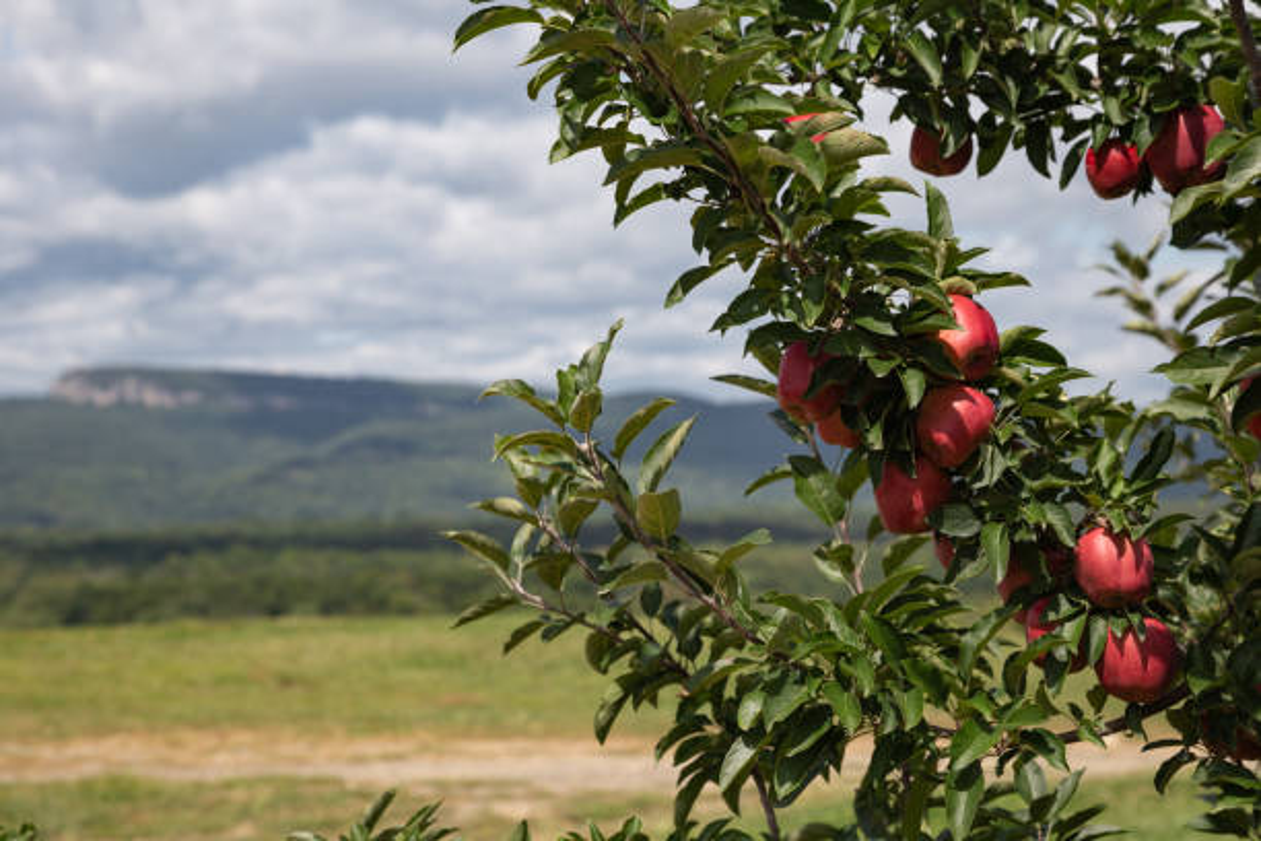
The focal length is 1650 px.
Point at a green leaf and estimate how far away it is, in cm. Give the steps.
Position in the image: (652, 161)
Edge pixels: (604, 178), (697, 151)
Apparent size = √((697 - 604)² + (178 - 151)²) = 97 px
True size ≈ 7.6 cm
Distance = focal length · true size / apparent size = 1650 · 7.6 / 97 = 129.3 cm
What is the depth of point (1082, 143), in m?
1.681
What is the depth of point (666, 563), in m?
1.512
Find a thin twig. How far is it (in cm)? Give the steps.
Position in the image: (660, 551)
Edge pixels: (580, 448), (755, 644)
Apparent size = √((755 - 580)² + (644 - 448)²) = 263 px
True size ≈ 24.3 cm
Distance = focal length · true size / apparent size = 1650 · 24.3 / 263 = 152.5 cm
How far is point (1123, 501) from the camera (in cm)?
144.5
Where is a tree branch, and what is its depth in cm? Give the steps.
Position in the image: (1142, 716)
Edge pixels: (1064, 743), (1189, 693)
Apparent size = √((1189 - 1064)² + (743 - 693)²) = 135 px
True size ≈ 11.8 cm
Distance = focal length · true size / apparent size = 1650 · 11.8 / 135 = 144.2 cm
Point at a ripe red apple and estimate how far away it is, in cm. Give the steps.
Position in the image: (1185, 147)
Edge pixels: (1167, 190), (1206, 106)
Apparent size = √((1206 - 1167)² + (190 - 106)²) = 93 px
True size ≈ 9.0 cm
Distance = focal length · true size / apparent size = 1650 · 9.0 / 93 = 159.7 cm
